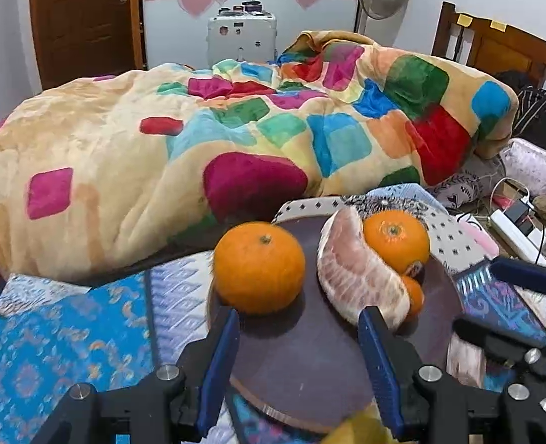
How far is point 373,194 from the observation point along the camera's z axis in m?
0.436

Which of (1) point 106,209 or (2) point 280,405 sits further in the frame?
(1) point 106,209

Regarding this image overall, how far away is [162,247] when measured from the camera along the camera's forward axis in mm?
407

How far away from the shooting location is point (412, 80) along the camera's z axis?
0.594m

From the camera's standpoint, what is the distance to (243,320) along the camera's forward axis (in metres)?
0.217

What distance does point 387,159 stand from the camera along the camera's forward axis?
51.5 cm

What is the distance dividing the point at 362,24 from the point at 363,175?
1.708m

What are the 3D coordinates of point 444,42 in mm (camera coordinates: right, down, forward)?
(882, -973, 1250)

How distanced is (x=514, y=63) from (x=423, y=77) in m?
0.871

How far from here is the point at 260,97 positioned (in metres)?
0.647

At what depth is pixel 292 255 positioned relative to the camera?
20.5 cm

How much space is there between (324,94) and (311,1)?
155.8 centimetres

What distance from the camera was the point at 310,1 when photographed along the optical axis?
1654 mm

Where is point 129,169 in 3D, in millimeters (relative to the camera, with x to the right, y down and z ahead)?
(-221, -82, 432)

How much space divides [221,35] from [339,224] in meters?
1.548

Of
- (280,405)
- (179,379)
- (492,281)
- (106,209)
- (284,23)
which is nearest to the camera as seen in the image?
(179,379)

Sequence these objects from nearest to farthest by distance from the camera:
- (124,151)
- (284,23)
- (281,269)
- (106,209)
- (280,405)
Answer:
(280,405) → (281,269) → (106,209) → (124,151) → (284,23)

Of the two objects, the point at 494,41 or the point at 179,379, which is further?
the point at 494,41

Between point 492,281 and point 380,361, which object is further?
point 492,281

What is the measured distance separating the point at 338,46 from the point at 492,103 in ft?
1.648

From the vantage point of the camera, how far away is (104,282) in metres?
0.397

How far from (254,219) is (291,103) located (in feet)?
1.017

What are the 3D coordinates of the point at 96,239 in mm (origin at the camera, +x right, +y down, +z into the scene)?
(-248, 21, 382)
